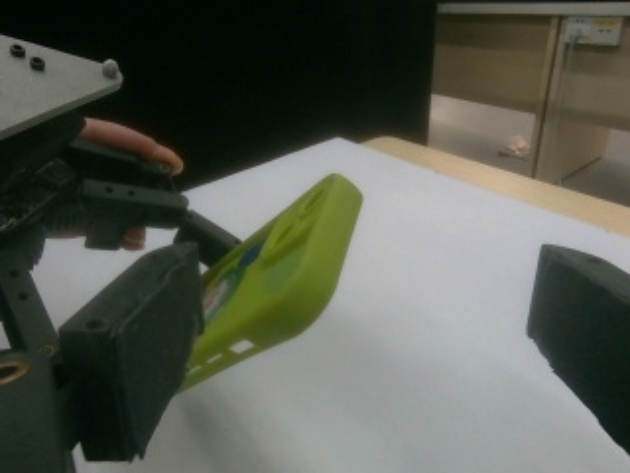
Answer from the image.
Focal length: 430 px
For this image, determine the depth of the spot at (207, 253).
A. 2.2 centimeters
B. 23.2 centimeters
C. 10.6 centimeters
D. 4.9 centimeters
B
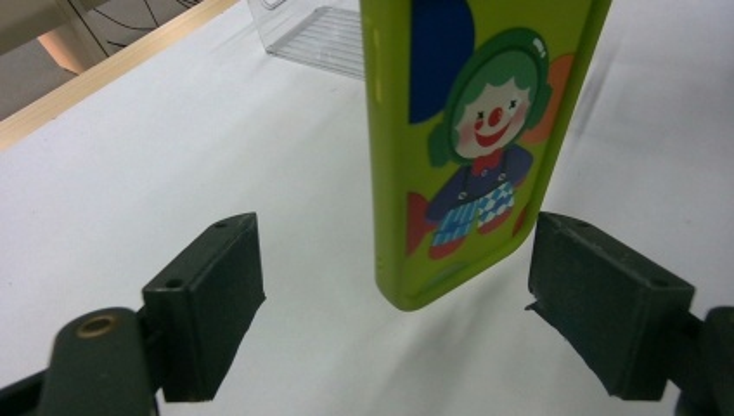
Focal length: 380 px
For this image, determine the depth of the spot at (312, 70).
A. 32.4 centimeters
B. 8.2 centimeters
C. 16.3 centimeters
A
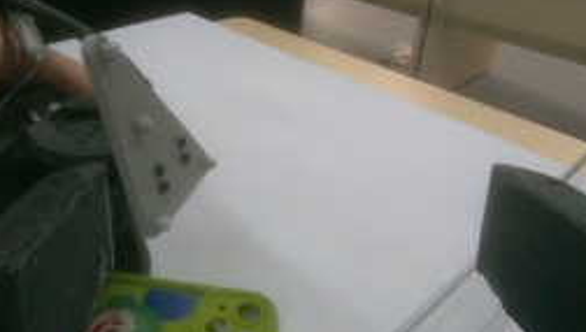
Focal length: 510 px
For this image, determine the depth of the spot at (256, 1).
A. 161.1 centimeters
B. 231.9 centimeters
A
